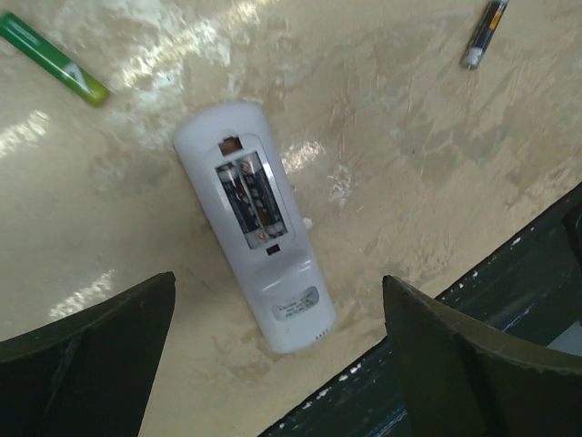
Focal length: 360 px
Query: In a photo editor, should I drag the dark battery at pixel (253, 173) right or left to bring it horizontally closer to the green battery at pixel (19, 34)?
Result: left
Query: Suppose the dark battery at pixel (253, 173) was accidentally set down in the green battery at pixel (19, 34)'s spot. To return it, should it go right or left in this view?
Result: right
